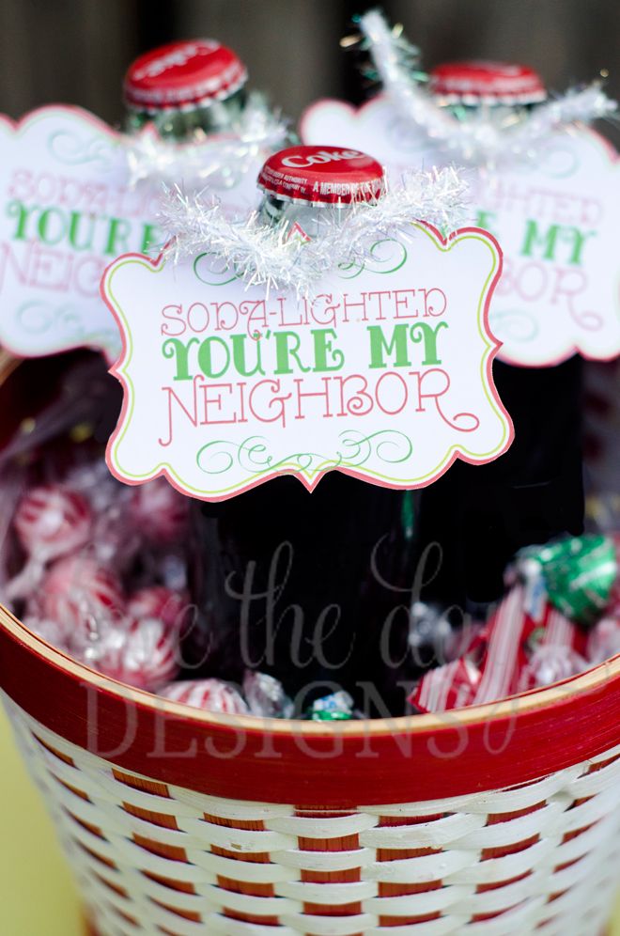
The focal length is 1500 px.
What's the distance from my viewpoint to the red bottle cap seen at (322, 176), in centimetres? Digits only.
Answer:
35.0
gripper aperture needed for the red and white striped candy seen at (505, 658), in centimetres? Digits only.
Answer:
2.1
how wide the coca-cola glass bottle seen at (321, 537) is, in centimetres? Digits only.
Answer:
5.6
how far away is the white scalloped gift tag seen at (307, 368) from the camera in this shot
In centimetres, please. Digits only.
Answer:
35.8
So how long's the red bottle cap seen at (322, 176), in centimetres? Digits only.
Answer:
2.9
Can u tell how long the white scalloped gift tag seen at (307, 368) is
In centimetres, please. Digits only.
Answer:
9.0
